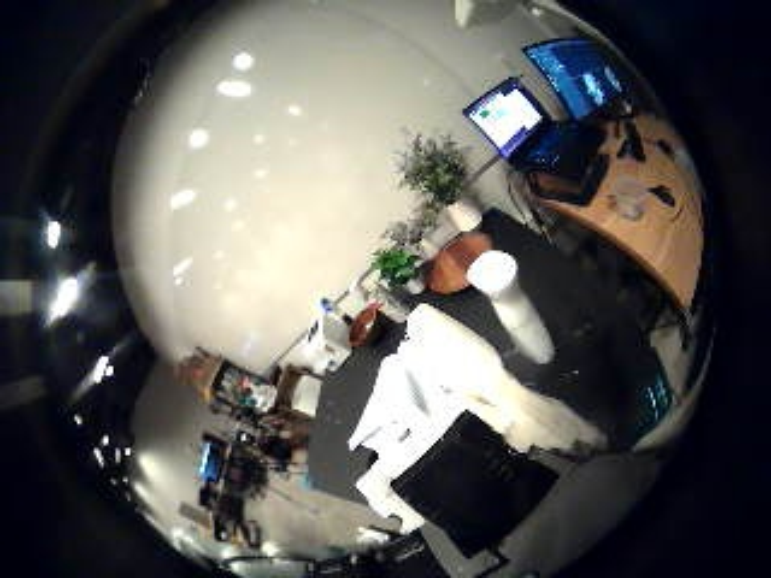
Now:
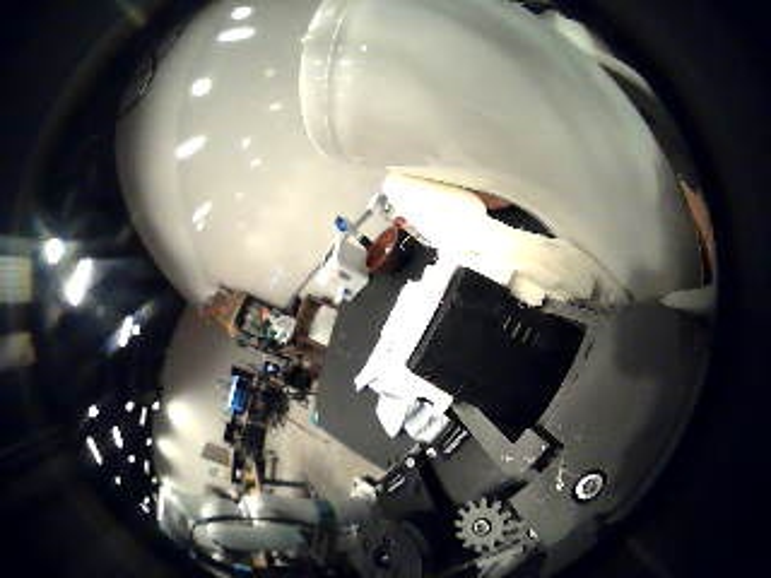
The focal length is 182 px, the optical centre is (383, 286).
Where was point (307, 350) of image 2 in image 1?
[289, 419]
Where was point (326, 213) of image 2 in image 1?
[307, 287]
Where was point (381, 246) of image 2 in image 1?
[362, 323]
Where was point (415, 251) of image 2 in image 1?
[391, 327]
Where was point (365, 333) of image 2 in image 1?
[350, 403]
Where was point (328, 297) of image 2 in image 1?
[307, 366]
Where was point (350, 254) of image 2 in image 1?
[333, 329]
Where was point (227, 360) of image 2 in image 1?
[198, 425]
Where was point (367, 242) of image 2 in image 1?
[348, 318]
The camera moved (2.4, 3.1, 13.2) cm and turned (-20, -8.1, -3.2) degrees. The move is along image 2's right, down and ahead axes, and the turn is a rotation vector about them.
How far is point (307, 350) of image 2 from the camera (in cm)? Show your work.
Match in image 1: (289, 419)
Lens distortion: too large to triangulate
Depth by eye ≈ 147.4 cm
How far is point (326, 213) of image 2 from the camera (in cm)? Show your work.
Match in image 1: (307, 287)
Lens distortion: small
Without the rotation = (307, 287) rotated by (20, 8.1, 3.2) degrees = (334, 219)
Parallax in x = 334 − 326 = 8 px, too small to triangulate
Depth by eye ≈ 92.1 cm
